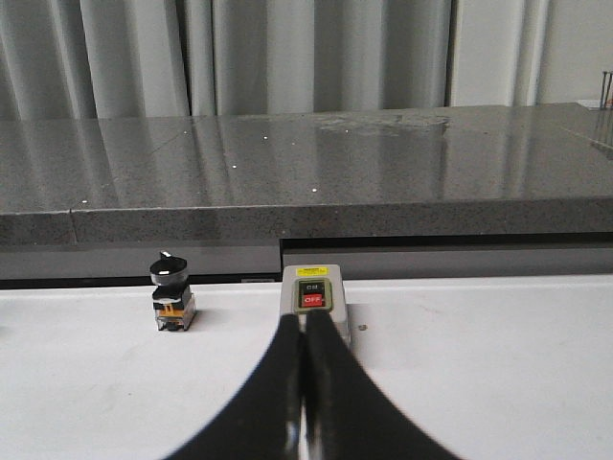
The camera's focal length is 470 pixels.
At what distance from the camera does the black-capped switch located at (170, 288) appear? 0.445 metres
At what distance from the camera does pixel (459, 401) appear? 0.363 metres
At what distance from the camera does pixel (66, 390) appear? 0.390 metres
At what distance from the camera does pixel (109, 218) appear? 0.509 metres
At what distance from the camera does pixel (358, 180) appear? 0.581 metres
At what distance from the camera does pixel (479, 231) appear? 0.504 metres
